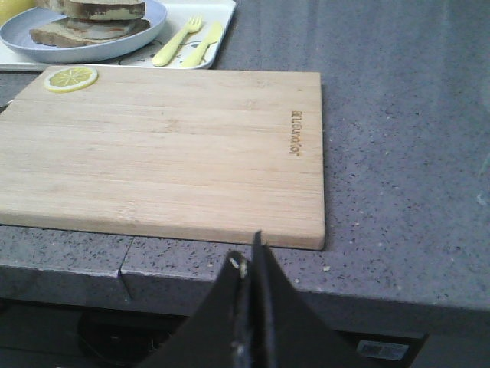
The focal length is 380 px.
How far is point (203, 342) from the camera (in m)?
0.068
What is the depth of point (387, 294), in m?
0.242
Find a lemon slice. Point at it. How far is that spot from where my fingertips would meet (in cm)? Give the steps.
Where the fingertips would meet: at (252, 278), depth ≈ 11.7 cm
Lemon slice: at (69, 80), depth ≈ 43.1 cm
Forward = object depth - fingertip depth = 43.1 - 11.7 = 31.4 cm
Right of the fingertips ≈ -20.0 cm
Down from the fingertips ≈ -14.0 cm
Total distance = √(forward² + right² + down²) = √(31.4² + (-20.0)² + (-14.0)²) = 39.8 cm
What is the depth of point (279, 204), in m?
0.281
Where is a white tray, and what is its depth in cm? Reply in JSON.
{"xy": [135, 59], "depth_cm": 50.7}
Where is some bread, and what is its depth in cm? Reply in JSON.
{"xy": [55, 34], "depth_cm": 51.0}
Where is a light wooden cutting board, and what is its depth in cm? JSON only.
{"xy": [200, 155], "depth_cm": 32.8}
